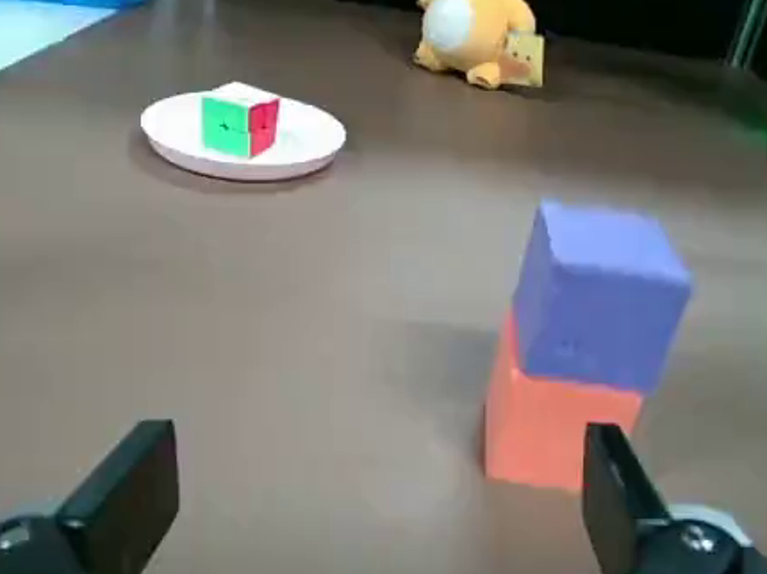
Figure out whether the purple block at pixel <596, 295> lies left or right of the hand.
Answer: Confirmed: right.
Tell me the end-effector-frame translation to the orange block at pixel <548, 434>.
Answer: It's 6.4 centimetres right, 7.5 centimetres down and 15.7 centimetres forward in the gripper's frame.
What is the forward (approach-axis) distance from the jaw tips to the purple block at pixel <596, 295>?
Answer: 13.2 centimetres along the approach axis.
